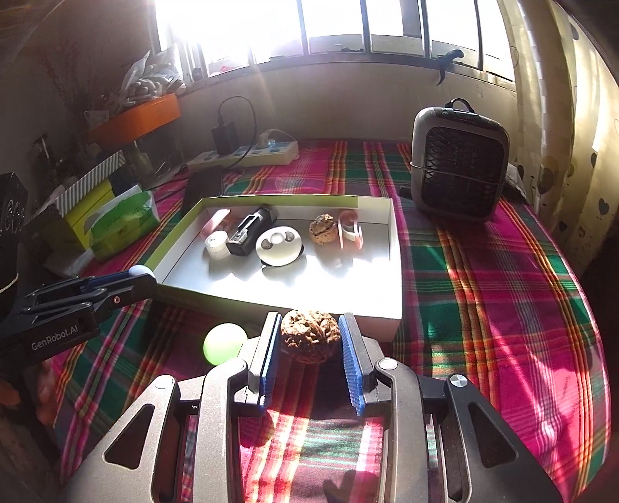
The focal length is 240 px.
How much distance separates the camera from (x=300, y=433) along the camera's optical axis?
12.4 cm

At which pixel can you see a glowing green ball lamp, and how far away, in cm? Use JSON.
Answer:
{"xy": [223, 344], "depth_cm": 14.6}

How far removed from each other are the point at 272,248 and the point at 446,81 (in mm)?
530

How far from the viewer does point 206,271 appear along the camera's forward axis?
0.783 ft

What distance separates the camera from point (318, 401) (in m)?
0.140

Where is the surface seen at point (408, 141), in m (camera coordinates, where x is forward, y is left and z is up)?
(0.478, -0.238, 0.279)

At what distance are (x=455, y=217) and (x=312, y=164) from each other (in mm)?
271

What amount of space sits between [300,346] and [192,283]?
170 mm

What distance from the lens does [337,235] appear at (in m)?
0.244

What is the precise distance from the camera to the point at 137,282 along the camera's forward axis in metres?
0.139

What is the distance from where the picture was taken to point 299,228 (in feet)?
0.887

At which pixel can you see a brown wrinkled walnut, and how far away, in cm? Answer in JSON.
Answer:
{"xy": [310, 339], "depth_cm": 10.5}

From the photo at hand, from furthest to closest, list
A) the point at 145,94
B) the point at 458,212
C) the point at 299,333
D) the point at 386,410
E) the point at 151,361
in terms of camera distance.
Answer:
the point at 145,94 > the point at 458,212 > the point at 151,361 > the point at 299,333 > the point at 386,410

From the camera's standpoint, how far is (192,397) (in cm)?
6.5

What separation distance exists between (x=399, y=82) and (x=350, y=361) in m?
0.557

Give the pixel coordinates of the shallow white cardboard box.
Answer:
[271, 303]

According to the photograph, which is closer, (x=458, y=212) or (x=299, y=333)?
(x=299, y=333)

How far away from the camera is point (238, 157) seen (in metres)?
0.434

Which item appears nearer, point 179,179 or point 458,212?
point 458,212

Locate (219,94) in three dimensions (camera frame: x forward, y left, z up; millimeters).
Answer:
(477, 229, 427)
